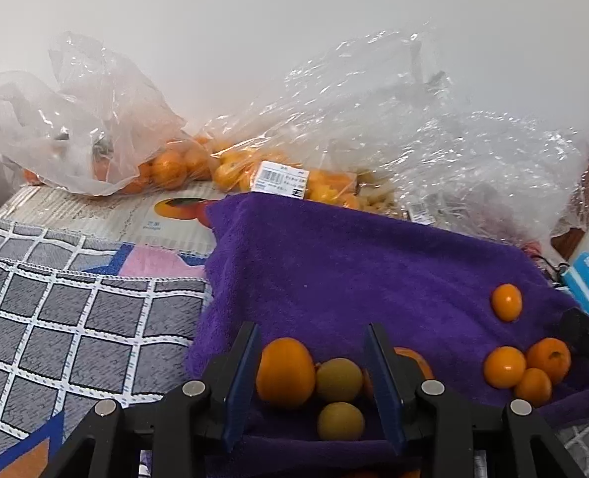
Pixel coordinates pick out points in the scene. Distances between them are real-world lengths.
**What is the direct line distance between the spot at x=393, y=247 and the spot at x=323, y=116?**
0.158 metres

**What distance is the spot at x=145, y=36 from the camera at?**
0.294 metres

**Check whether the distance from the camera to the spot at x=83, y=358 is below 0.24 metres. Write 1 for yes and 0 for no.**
1

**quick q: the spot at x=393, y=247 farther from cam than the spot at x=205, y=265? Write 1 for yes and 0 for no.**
1

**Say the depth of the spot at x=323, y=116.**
0.311 metres

